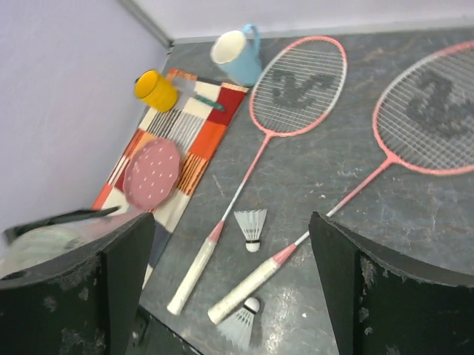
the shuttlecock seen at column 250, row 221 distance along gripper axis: 0.201 metres
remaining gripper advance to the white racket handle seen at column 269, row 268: 0.127 metres
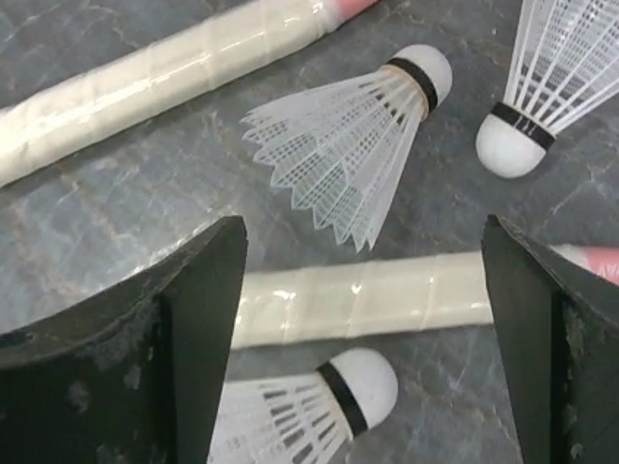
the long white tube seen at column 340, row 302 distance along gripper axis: 0.009 metres
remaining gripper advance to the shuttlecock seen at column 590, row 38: 0.075 metres
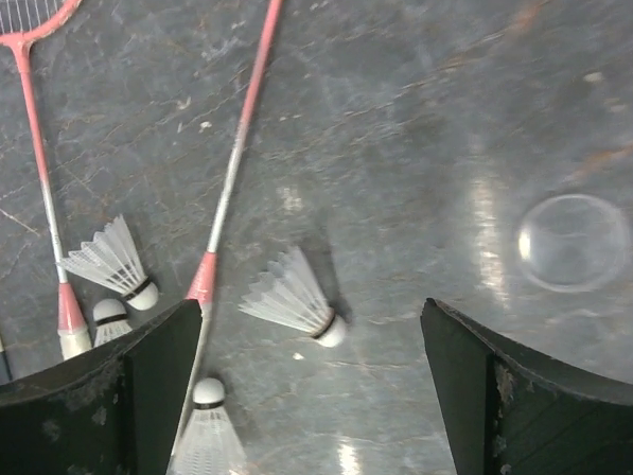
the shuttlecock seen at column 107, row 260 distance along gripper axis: 0.129 metres
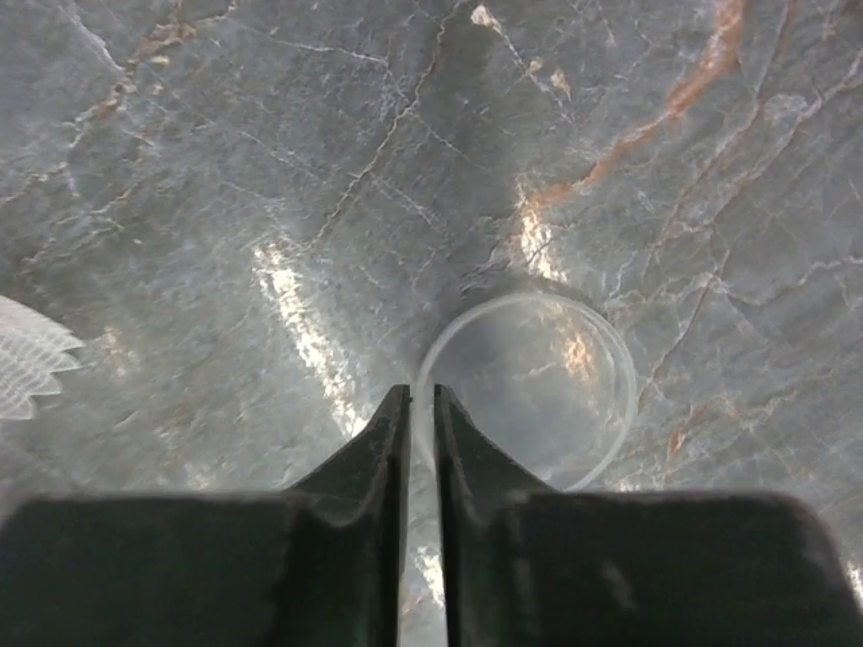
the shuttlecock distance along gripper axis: 0.025 metres
